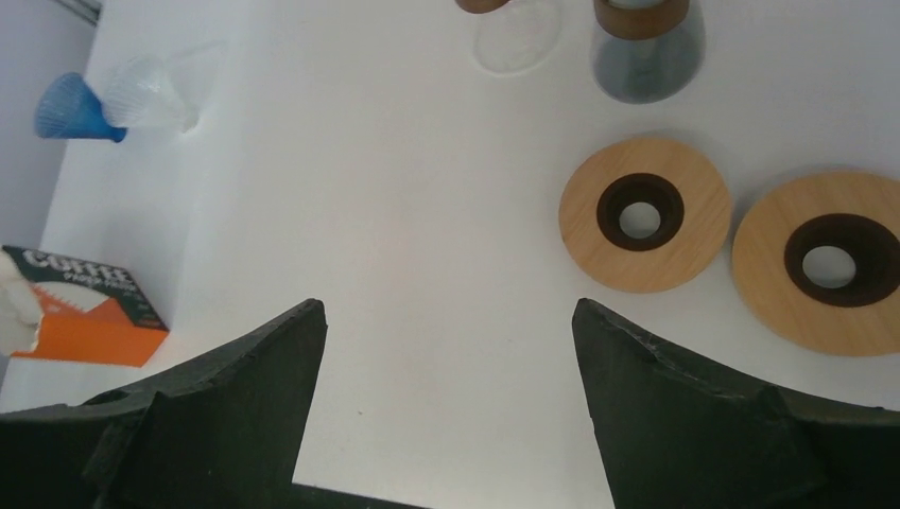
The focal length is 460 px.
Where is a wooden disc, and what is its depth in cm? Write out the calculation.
Pixel: (647, 170)
Edges: (569, 253), (721, 177)
Apparent size = √((721 - 569)² + (253 - 177)²) = 170 px
Real size ≈ 11.9 cm
Distance from the camera = focal length × real size / apparent size = 460 × 11.9 / 170 = 32.2 cm
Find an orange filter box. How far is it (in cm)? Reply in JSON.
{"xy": [80, 317], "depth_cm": 44.9}
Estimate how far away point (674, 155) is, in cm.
34.0
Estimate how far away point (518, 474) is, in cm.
35.6
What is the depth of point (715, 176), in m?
0.33
